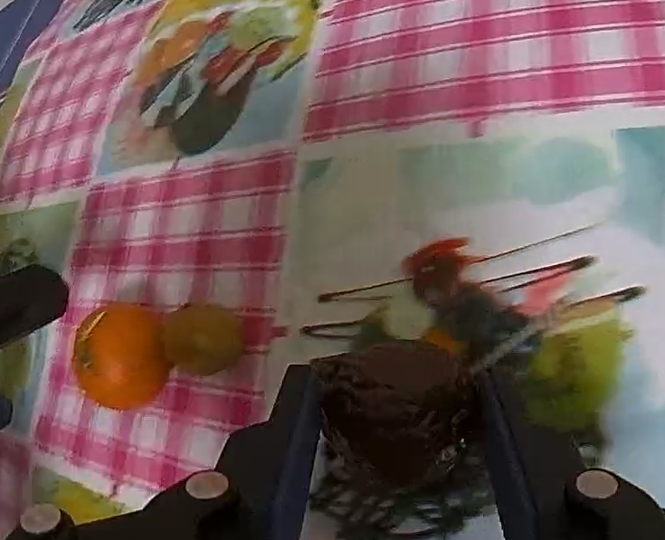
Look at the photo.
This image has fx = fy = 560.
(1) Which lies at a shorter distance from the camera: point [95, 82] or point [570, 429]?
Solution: point [570, 429]
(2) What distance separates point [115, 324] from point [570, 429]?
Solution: 13.9 centimeters
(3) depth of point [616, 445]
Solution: 11.4 centimeters
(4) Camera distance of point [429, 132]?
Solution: 16.2 centimeters
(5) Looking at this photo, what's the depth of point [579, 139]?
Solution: 13.8 centimeters
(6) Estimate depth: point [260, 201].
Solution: 18.9 centimeters
